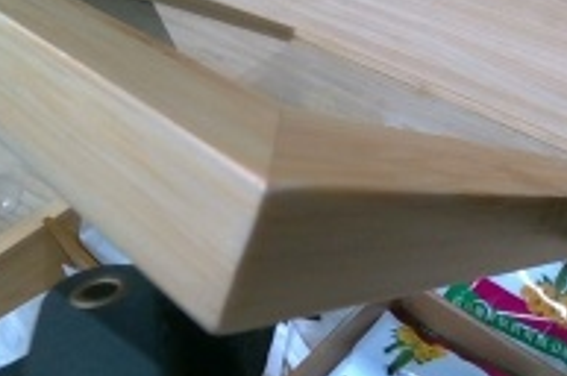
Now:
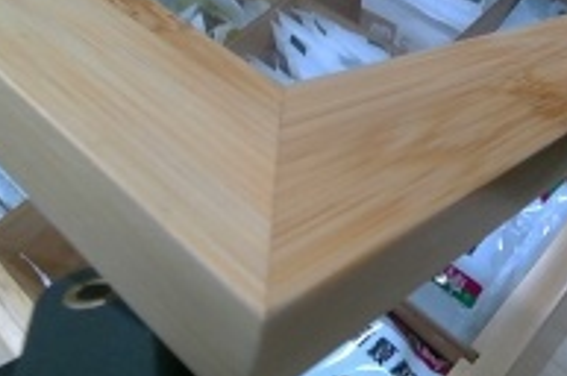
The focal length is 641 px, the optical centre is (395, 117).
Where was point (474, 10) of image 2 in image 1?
hidden
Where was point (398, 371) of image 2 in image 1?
out of view
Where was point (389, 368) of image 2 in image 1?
out of view
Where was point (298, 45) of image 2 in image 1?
hidden
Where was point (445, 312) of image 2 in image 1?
out of view
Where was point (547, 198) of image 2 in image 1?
out of view
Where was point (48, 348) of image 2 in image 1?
on the gripper
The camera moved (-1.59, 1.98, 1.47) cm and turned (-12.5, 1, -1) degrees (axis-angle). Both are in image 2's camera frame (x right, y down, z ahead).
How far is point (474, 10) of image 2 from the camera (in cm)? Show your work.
Match in image 1: hidden, so can't triangulate
Depth ≈ 25.6 cm
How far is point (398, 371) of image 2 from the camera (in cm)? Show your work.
Match in image 1: out of view, so can't triangulate
Depth ≈ 16.9 cm
